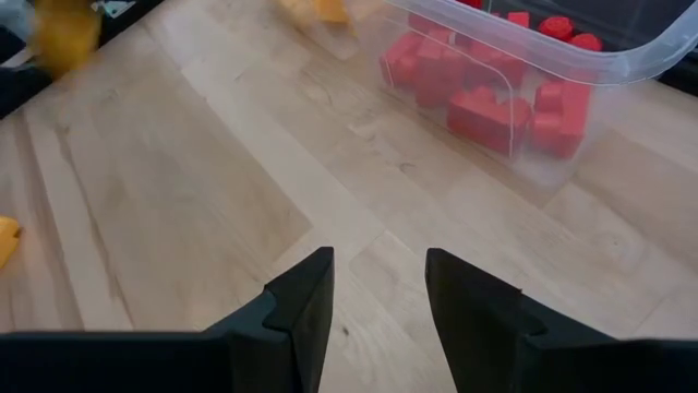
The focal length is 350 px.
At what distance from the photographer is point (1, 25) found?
68.00 inches

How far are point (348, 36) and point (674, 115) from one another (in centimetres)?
33.8

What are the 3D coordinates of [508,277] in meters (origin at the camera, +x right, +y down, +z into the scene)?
(0.119, 0.059, 0.263)

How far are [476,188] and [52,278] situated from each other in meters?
0.461

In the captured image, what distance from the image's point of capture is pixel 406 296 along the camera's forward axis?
0.905 ft

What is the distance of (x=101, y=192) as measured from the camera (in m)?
0.435

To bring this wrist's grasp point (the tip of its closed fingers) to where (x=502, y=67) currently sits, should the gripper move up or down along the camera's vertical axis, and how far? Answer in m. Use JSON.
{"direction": "up", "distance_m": 0.100}

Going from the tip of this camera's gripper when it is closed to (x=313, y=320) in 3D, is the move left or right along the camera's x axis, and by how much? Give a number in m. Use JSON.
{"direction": "left", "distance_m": 0.018}

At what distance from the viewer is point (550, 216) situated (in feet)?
0.902

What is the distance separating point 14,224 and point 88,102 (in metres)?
0.212

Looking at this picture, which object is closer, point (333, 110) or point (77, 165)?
point (333, 110)

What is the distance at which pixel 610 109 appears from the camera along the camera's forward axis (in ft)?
0.994

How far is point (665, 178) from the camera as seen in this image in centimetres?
26.5

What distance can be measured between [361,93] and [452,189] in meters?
0.156

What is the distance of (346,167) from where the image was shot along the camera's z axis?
0.350 m

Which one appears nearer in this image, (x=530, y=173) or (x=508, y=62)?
(x=508, y=62)

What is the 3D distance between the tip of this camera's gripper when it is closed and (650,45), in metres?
0.155

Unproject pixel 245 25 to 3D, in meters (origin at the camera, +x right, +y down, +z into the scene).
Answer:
(-0.155, -0.256, 0.520)

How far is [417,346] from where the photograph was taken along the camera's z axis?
257 mm

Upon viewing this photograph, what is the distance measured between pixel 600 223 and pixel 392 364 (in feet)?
0.618

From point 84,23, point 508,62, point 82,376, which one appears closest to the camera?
point 82,376

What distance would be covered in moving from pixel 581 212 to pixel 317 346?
0.267 m

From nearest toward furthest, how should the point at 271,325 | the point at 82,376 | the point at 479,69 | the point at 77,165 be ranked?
1. the point at 82,376
2. the point at 271,325
3. the point at 479,69
4. the point at 77,165

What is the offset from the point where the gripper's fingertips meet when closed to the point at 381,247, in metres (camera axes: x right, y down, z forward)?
(0.016, 0.023, 0.192)

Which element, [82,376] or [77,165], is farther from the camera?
[77,165]

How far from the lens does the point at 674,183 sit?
26.2 centimetres

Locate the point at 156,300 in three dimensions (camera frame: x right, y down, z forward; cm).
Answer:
(-18.7, 9.9, 33.8)
